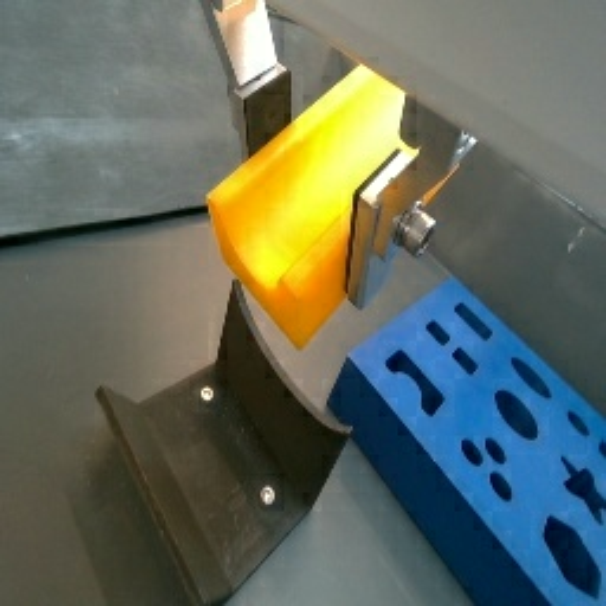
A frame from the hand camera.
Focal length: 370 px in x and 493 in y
the point at (242, 583) or the point at (147, 200) nearer to camera
=> the point at (242, 583)
the point at (117, 235) or the point at (216, 384) nearer to camera
=> the point at (216, 384)
the point at (368, 252) or the point at (574, 576) nearer to camera
=> the point at (368, 252)
Range to the point at (39, 233)?
=> ~33.8 cm
What's the straight distance from the point at (117, 235) over to the point at (147, 200)?
=> ~4.5 cm
